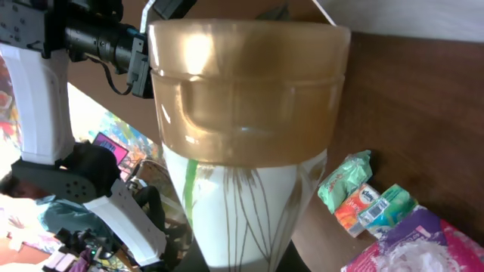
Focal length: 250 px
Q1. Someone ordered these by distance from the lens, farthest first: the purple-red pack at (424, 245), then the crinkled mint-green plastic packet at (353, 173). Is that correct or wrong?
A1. wrong

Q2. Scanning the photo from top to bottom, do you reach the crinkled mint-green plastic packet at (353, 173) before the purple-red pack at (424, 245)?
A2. yes

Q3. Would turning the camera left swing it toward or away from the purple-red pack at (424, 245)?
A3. away from

